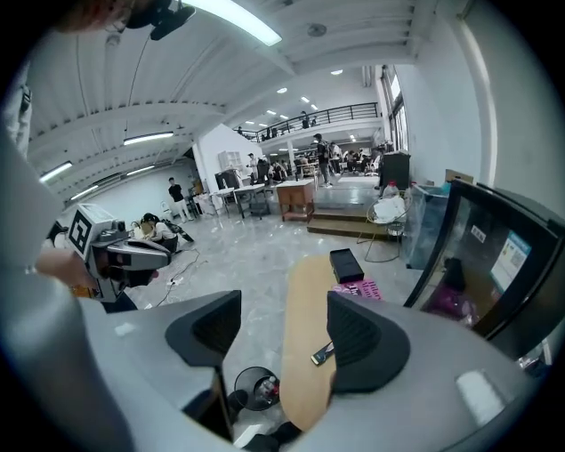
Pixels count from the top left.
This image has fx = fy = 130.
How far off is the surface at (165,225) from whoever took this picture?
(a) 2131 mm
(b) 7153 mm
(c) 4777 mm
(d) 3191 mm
a
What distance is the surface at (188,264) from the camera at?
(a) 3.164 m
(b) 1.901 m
b
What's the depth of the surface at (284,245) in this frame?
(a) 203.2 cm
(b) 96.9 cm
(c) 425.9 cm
a
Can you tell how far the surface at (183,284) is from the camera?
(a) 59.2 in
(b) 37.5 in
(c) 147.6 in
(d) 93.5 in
a
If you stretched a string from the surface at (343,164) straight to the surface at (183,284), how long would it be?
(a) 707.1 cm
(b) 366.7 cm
a
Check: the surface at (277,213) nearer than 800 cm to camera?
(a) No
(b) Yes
b
